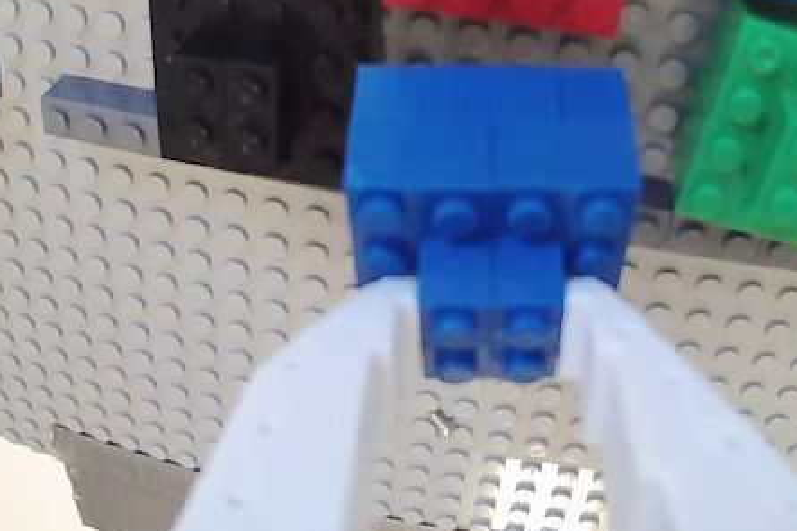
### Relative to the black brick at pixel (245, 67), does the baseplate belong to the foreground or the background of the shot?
the background

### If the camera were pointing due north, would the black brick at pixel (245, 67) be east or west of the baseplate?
east

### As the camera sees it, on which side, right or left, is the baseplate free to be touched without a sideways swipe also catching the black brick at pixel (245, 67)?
left

